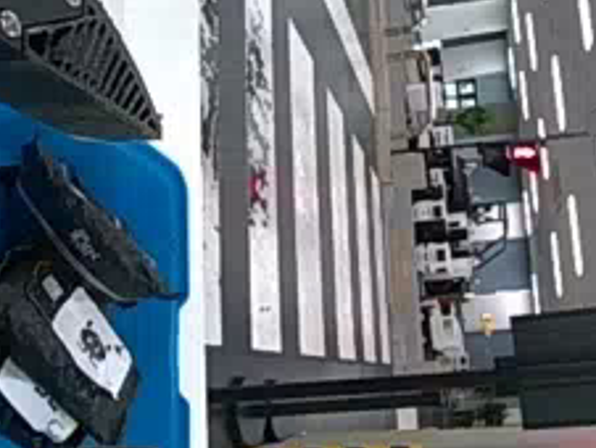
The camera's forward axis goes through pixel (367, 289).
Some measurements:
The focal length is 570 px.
Suppose the camera sits at the origin with axes x right, y down, z forward. Where, in inches, is the grey-banded black packet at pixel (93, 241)?
(-7.0, -1.3, 14.6)
Tell me the x, y and z of the white label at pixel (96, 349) as seen from the camera, in inches, with x right, y down, z forward.
(-7.2, 1.6, 15.1)
